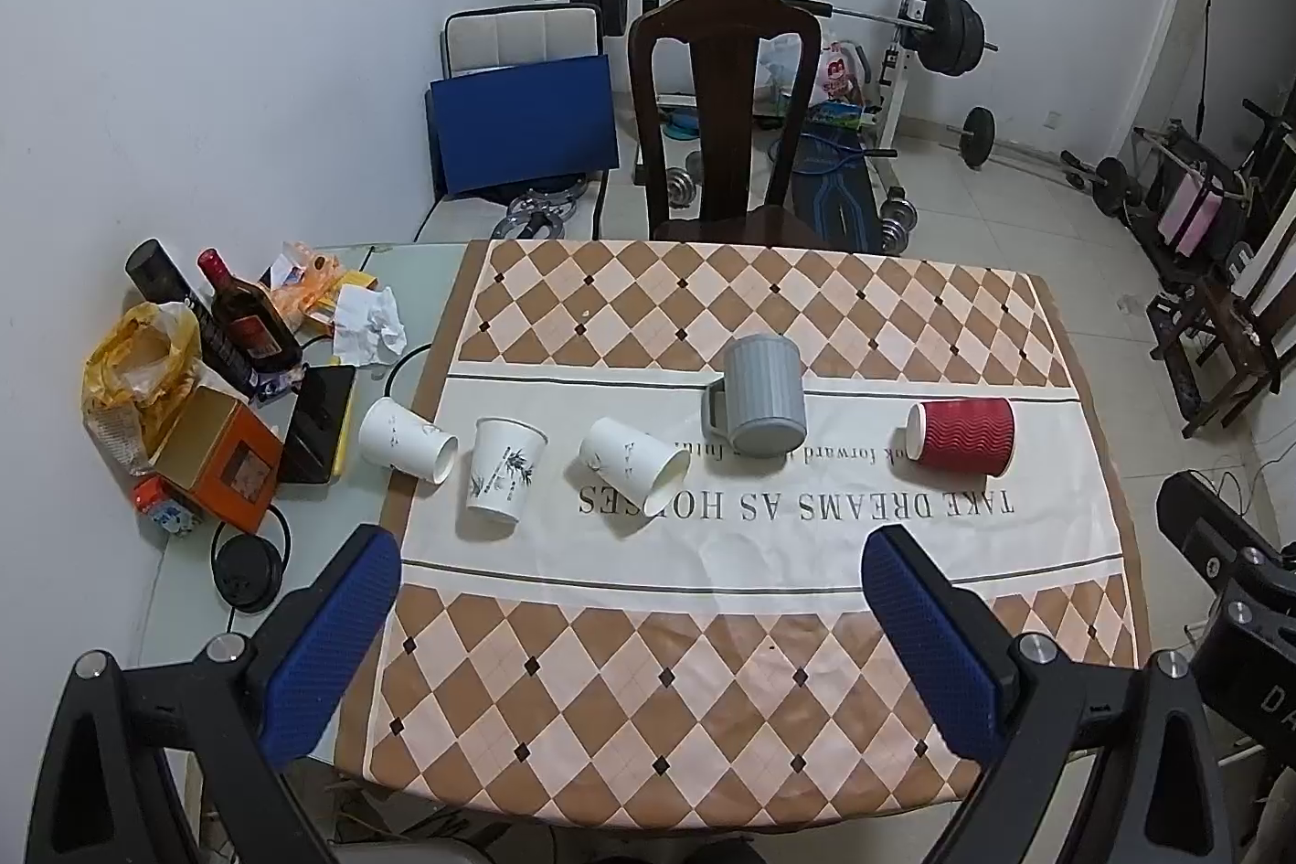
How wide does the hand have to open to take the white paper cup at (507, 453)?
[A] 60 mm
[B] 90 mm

[A]

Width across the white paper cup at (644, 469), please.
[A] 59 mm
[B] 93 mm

[A]

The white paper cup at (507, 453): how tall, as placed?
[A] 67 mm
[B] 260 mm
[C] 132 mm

[A]

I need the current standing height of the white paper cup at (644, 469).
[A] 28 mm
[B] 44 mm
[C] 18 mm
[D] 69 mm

[D]

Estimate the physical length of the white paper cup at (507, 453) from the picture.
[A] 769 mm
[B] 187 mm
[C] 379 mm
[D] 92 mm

[D]

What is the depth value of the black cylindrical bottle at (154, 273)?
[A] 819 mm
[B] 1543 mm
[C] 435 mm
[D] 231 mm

[C]

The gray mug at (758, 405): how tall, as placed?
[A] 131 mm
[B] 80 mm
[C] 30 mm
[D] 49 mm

[B]

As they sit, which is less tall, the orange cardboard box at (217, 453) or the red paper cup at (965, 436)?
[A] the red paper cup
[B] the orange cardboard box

[A]

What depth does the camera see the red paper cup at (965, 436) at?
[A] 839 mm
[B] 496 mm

[B]

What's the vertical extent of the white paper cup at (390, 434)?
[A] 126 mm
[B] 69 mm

[B]

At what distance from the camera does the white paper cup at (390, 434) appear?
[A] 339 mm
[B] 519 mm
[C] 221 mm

[B]

